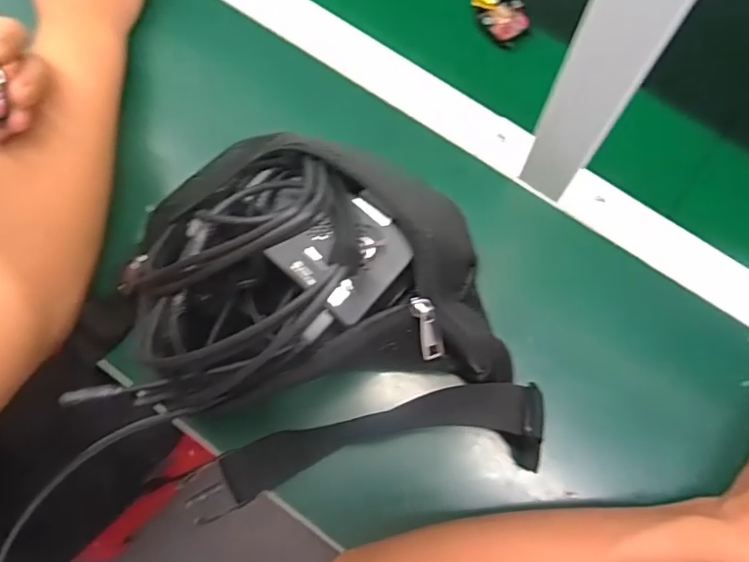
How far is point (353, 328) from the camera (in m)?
0.289
